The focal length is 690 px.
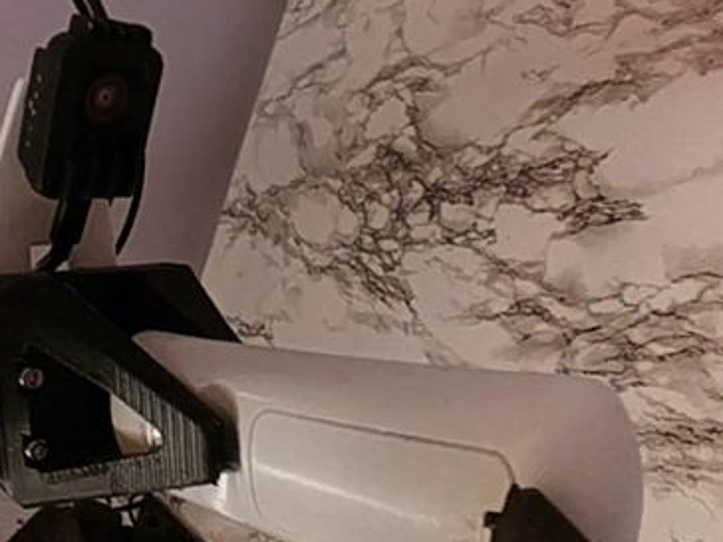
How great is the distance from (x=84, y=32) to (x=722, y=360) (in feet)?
1.165

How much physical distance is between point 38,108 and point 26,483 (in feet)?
0.358

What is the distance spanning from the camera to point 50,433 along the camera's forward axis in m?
0.173

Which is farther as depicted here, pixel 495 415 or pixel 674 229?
pixel 674 229

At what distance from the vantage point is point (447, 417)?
0.114 m

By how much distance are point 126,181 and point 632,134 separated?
0.347 m

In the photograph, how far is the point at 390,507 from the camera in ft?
0.385

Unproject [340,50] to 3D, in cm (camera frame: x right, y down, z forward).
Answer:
(-2.0, -24.0, 72.3)

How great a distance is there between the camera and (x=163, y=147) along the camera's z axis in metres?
0.853

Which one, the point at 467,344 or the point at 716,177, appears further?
the point at 467,344

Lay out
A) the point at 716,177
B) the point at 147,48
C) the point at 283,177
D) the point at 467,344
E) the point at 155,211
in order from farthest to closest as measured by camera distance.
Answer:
the point at 155,211
the point at 283,177
the point at 467,344
the point at 716,177
the point at 147,48

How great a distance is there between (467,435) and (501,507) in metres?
0.013

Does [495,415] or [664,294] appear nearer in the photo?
[495,415]

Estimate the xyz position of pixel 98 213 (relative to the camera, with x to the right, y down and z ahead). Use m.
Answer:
(-0.086, -0.018, 0.212)

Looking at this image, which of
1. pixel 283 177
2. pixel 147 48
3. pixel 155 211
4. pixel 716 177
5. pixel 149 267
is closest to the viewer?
pixel 147 48

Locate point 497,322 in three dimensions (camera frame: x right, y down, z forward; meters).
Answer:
(0.096, 0.037, 0.481)

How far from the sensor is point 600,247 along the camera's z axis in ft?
1.416

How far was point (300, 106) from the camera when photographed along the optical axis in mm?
758

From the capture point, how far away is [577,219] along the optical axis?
1.481ft

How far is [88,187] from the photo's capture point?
193 mm

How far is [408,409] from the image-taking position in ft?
0.393

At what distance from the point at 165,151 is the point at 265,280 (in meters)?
0.262

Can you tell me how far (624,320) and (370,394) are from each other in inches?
12.70
